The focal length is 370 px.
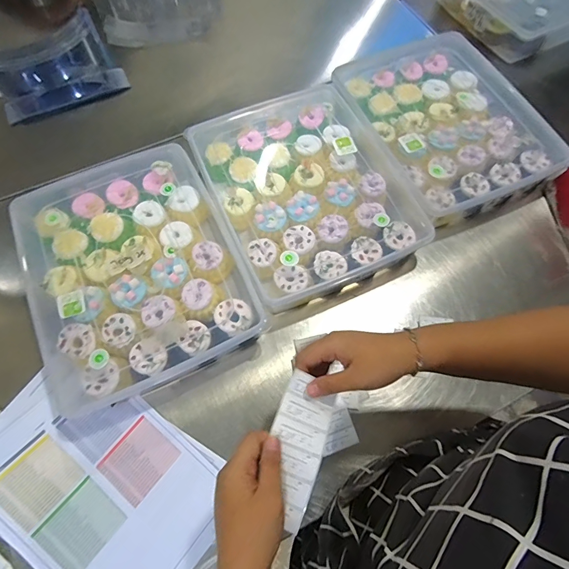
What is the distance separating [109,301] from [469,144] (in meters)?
0.65

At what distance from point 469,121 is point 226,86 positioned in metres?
0.55

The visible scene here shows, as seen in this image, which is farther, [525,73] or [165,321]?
[525,73]

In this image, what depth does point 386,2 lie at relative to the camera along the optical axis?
2.902ft

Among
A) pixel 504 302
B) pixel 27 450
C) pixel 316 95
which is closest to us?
pixel 27 450

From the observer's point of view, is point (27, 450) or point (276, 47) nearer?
point (27, 450)

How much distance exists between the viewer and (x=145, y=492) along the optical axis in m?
0.48

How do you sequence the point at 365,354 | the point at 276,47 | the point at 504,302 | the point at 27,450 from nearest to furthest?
the point at 365,354
the point at 27,450
the point at 504,302
the point at 276,47

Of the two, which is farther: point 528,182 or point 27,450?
point 528,182

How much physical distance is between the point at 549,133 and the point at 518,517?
0.68 metres

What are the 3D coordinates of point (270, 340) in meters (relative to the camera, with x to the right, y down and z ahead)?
(-0.021, 0.084, 0.561)

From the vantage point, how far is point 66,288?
0.54 metres

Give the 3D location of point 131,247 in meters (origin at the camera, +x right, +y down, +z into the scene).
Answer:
(-0.227, -0.054, 0.555)

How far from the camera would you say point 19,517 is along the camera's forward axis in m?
0.46

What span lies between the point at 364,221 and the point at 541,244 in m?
0.32

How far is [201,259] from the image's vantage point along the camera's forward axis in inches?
21.99

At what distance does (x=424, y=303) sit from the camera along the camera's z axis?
0.58 meters

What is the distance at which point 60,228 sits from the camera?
0.59m

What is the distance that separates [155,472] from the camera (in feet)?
1.60

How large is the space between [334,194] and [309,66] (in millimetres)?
453

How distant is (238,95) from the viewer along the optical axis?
35.08 inches

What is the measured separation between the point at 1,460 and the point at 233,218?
0.45 m

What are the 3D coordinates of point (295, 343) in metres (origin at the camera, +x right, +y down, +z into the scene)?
(0.017, 0.089, 0.561)
